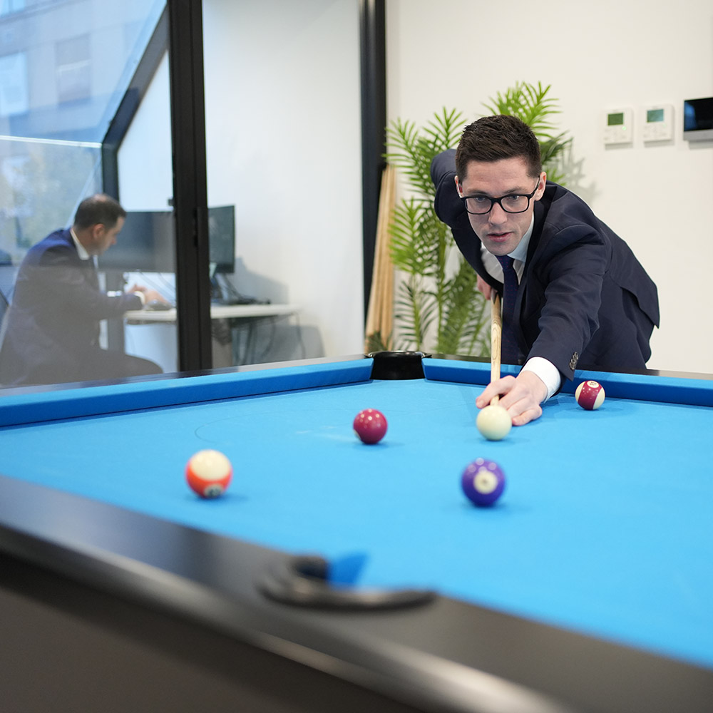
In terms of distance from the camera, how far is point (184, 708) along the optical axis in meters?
0.70

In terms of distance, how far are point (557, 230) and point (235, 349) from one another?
2.71 metres

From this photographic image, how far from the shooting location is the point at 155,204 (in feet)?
13.7

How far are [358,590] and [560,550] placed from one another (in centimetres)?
32

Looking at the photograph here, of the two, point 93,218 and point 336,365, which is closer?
point 336,365

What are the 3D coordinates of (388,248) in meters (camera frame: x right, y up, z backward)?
(0.20, 0.67, -5.06)

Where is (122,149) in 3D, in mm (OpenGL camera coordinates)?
(-1137, 1008, -3998)

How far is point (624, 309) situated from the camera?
271 centimetres

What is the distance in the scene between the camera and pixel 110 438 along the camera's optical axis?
4.98 feet

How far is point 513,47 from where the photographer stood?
183 inches

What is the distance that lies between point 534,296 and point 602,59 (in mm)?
2456

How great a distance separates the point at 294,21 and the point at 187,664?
4.79m

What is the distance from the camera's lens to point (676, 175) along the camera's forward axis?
413 centimetres

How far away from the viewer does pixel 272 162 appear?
480cm

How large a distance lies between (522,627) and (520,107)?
4030 millimetres

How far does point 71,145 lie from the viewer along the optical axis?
12.5 feet

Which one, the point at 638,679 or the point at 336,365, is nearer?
the point at 638,679

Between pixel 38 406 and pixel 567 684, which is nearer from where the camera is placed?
pixel 567 684

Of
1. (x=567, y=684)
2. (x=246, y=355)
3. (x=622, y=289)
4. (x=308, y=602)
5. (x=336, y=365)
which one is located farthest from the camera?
(x=246, y=355)

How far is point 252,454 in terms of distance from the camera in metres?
1.37

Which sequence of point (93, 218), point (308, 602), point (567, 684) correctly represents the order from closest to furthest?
point (567, 684)
point (308, 602)
point (93, 218)

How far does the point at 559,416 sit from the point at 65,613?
1.24 meters

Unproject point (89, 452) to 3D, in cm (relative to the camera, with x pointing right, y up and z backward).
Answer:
(-45, -16, -139)
